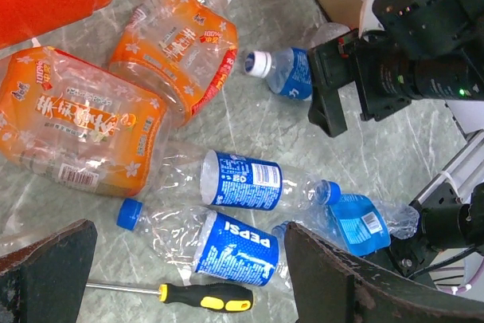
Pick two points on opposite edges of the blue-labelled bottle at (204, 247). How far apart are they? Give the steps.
Physical size ≈ 6.5 cm
Edges: (199, 272), (213, 210)
Size in pixels = √((213 − 199)² + (272 − 210)²) = 64 px
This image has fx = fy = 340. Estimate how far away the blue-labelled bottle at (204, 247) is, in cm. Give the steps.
Depth = focal length × physical size ÷ size in pixels = 340 × 6.5 ÷ 64 = 34.5 cm
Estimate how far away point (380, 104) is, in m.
0.365
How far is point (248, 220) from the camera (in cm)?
41.7
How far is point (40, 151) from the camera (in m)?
0.284
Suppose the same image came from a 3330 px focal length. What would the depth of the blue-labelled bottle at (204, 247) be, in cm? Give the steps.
Depth = focal length × physical size ÷ size in pixels = 3330 × 6.5 ÷ 64 = 338.2 cm
